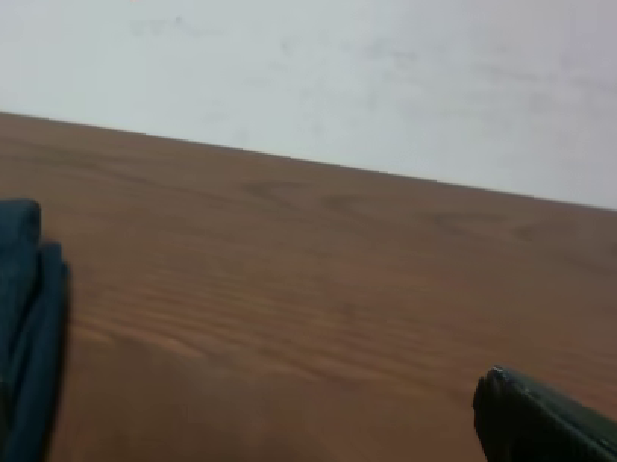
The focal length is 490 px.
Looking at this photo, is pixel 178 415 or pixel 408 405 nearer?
pixel 178 415

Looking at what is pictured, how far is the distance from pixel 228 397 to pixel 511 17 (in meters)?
0.473

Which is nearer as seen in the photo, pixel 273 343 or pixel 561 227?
pixel 273 343

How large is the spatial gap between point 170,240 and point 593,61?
18.80 inches

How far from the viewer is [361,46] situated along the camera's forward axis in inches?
21.27

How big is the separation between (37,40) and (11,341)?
435 millimetres

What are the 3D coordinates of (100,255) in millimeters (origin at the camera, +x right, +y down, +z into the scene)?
(-167, 20, 378)

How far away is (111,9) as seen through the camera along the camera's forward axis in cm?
51.8

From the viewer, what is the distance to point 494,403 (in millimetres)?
95

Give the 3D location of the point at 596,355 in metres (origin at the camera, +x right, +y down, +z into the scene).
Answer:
(0.217, 0.094, 0.404)

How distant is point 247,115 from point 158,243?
9.18 inches

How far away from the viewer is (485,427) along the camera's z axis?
0.326ft

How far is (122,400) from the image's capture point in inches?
10.79

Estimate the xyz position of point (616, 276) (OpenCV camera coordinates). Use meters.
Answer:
(0.295, 0.044, 0.515)

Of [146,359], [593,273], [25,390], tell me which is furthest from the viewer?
[593,273]

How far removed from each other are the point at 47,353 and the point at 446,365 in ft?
0.852

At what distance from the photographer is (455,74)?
55.7 cm

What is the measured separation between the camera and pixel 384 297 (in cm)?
41.0

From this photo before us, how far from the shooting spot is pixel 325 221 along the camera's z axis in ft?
1.621

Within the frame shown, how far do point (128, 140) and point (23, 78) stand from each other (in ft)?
0.505

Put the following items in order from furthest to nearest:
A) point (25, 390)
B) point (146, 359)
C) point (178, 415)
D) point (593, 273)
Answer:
point (593, 273) > point (146, 359) > point (178, 415) > point (25, 390)

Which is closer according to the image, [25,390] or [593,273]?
[25,390]

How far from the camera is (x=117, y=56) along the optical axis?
54.4 cm
